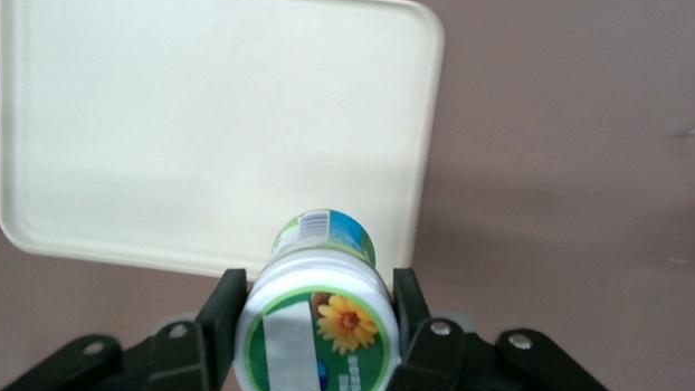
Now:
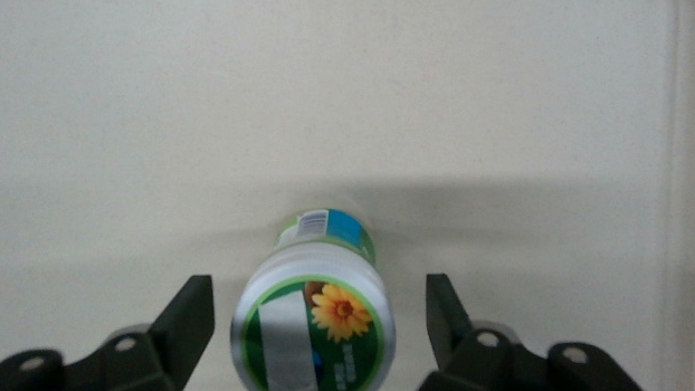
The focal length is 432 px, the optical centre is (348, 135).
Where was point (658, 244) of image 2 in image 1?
[400, 173]
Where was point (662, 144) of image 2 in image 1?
[408, 116]
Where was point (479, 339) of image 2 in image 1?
on the gripper
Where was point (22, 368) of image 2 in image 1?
on the gripper
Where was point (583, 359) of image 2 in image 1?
on the gripper
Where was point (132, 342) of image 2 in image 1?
on the gripper
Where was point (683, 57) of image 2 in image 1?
[425, 68]
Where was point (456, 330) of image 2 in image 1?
on the gripper
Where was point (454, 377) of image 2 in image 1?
on the gripper
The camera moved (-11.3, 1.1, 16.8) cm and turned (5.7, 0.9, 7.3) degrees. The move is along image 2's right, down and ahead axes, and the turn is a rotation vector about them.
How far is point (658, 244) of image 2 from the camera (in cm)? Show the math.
Match in image 1: (400, 173)
Lens distortion: small
Corrected for the turn = (400, 173) rotated by (-5.7, -0.9, -7.3) degrees = (401, 210)
Disparity in x = 401 - 658 = -257 px
Pixels from centre = 401 - 348 = 53 px
Depth = (focal length × move right - pixels from centre × move ahead) / disparity = (432 × (-11.3) - 53 × 16.8) / (-257) = (-4881.6 - 890.4) / (-257) = -5772 / (-257) = 22.5 cm
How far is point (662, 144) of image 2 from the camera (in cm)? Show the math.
Match in image 1: (408, 116)
Lens distortion: small
Corrected for the turn = (408, 116) rotated by (-5.7, -0.9, -7.3) degrees = (401, 152)
Disparity in x = 401 - 662 = -261 px
Pixels from centre = 401 - 348 = 53 px
Depth = (focal length × move right - pixels from centre × move ahead) / disparity = (432 × (-11.3) - 53 × 16.8) / (-261) = (-4881.6 - 890.4) / (-261) = -5772 / (-261) = 22.1 cm
